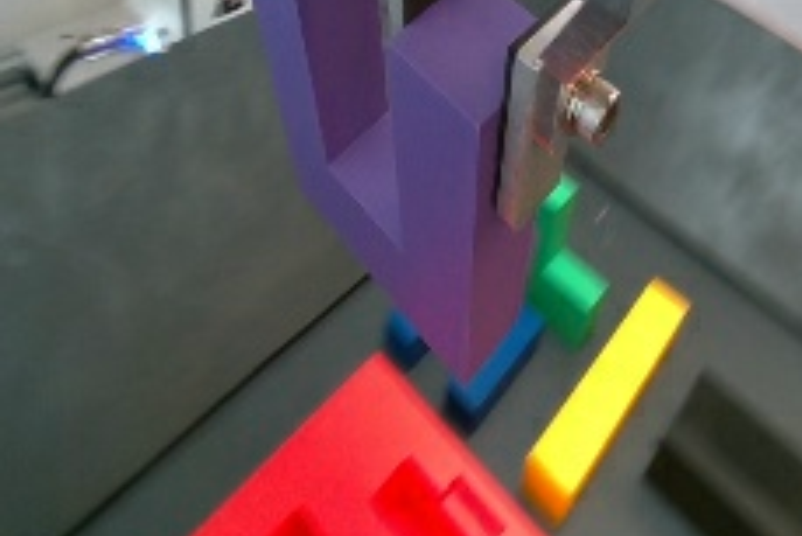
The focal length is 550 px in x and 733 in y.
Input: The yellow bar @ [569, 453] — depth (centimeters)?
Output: 40.6
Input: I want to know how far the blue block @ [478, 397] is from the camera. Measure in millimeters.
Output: 435
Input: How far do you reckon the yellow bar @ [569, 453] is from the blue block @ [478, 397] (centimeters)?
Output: 7.6
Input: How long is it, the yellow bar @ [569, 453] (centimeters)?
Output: 20.3
